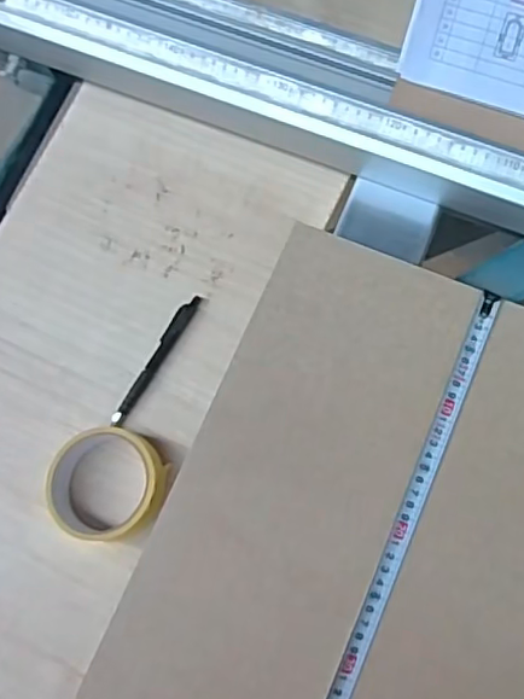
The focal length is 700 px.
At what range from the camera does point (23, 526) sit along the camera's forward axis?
24.93 inches

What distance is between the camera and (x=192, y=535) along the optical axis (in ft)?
1.816

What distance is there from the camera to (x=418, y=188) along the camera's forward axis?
23.56 inches

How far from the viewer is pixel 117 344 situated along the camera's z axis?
0.655 meters

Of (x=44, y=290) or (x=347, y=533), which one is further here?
(x=44, y=290)

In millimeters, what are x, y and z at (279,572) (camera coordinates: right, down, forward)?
(16, 166, 540)

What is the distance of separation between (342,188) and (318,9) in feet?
0.629

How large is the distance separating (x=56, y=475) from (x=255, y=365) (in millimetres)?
187

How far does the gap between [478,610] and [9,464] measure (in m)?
0.407

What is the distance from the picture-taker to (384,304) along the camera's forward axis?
1.854 feet

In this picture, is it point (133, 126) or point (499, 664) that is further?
point (133, 126)

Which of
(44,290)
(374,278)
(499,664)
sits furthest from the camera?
(44,290)

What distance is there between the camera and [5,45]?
67.9 cm

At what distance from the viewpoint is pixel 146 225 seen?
0.678 metres

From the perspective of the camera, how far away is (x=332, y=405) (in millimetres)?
558

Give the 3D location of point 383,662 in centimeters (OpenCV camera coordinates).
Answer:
(9.0, 22.5, 51.4)

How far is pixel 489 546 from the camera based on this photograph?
51.5 cm

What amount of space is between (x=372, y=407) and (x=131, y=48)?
36.2 centimetres

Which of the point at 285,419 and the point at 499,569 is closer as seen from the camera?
the point at 499,569

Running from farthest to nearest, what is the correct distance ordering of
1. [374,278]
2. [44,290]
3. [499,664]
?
1. [44,290]
2. [374,278]
3. [499,664]

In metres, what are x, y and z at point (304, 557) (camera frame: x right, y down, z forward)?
(0.035, 0.155, 0.538)

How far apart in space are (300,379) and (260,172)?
0.212m

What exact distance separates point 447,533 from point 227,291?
285mm
